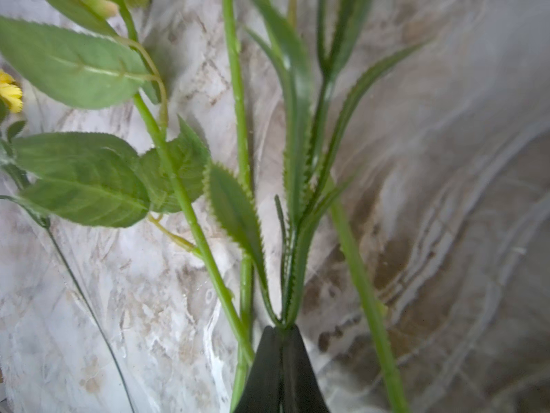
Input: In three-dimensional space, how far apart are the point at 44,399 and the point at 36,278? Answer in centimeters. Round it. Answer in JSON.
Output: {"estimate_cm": 15}
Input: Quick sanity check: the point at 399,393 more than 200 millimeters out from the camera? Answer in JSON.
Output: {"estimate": false}
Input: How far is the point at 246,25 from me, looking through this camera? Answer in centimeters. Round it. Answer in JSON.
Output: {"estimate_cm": 10}
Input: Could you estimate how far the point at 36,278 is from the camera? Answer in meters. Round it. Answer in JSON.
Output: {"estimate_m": 0.28}
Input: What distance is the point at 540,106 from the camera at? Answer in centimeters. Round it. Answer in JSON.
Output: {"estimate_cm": 6}
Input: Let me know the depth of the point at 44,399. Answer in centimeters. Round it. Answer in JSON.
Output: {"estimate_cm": 30}
